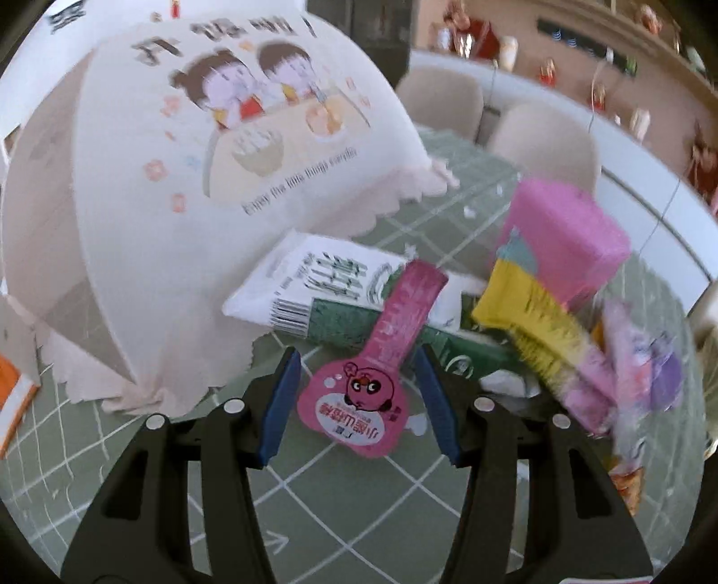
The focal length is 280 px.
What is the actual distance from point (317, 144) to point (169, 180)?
116mm

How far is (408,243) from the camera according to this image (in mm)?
226

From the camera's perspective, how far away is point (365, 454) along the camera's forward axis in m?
0.11

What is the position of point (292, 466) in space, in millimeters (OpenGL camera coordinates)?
(-32, -90, -113)

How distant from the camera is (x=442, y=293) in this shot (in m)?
0.14

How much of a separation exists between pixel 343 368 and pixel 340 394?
13 mm

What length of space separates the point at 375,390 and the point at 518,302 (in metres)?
0.08

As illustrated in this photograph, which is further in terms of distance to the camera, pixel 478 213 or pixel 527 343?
pixel 478 213

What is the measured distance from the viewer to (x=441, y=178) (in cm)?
30.5

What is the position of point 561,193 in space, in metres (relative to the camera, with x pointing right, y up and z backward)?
(0.129, 0.058, -0.132)

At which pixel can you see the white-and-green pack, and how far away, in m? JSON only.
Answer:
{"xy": [314, 288], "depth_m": 0.137}

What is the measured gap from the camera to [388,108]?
0.25 metres

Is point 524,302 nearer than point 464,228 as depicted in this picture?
Yes

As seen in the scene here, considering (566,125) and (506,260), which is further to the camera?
(566,125)

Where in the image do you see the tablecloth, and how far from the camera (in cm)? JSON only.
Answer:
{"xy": [341, 508], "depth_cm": 10.1}

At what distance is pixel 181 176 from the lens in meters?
0.13

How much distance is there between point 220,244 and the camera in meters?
0.15

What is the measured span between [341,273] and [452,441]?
102mm

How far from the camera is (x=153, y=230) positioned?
0.12 metres

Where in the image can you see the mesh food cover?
[189, 180]

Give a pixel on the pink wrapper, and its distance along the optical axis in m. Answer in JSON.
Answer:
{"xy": [359, 404], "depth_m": 0.119}
